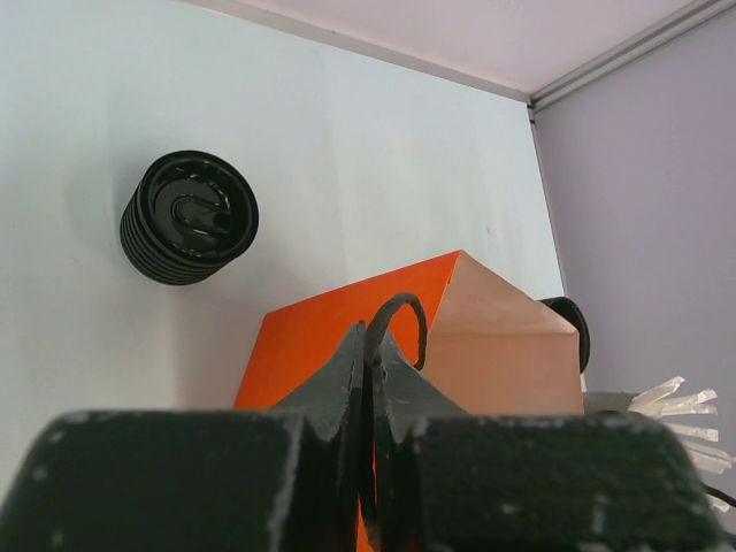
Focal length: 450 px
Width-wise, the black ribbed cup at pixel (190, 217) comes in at 4 in.
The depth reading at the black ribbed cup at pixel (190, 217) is 14 in.
